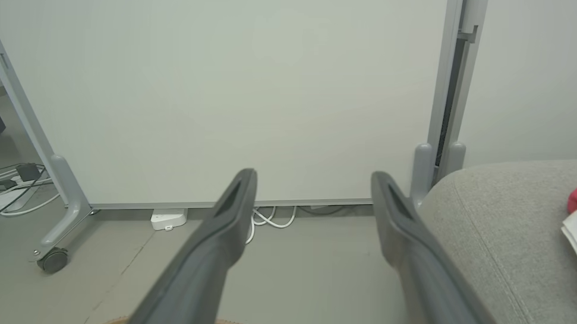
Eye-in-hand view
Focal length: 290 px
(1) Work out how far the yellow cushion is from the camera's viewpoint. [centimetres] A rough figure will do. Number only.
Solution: Not found
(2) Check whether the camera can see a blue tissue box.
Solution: No
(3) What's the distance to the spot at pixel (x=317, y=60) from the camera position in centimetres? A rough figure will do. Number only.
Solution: 62
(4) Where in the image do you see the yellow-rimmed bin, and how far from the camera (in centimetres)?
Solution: Not in view
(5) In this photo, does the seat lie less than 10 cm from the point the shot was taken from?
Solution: No
